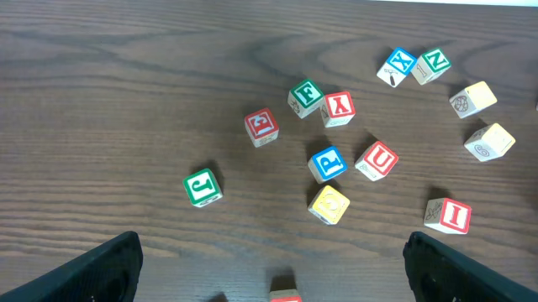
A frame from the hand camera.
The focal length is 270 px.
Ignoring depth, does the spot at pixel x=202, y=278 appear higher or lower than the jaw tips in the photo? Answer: lower
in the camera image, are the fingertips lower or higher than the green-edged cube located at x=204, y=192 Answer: lower
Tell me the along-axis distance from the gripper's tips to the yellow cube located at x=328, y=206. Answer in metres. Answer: 0.158 metres
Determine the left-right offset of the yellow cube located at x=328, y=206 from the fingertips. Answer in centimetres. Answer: right: 6.0 centimetres
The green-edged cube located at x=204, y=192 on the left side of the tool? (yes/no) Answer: yes
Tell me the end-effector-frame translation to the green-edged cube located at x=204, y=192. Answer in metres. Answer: left: 0.068 metres, down: 0.090 metres, forward: 0.163 metres
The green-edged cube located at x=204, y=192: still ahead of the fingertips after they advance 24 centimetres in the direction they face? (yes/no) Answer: no
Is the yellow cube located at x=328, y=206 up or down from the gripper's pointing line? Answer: down
